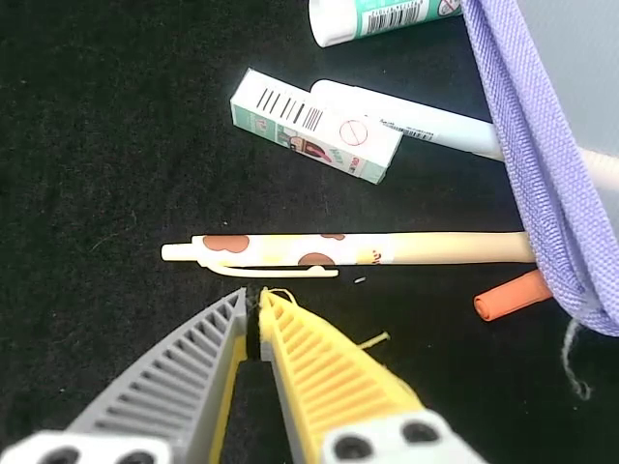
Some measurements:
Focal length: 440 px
(1) What's the camera depth reading for the white tube at (x=416, y=120)?
Solution: approx. 6.6 inches
(2) What's the camera depth reading for the cream pen at (x=358, y=247)?
Solution: approx. 6.1 inches
(3) What's the camera depth reading for the glue stick at (x=377, y=17)?
Solution: approx. 7.1 inches
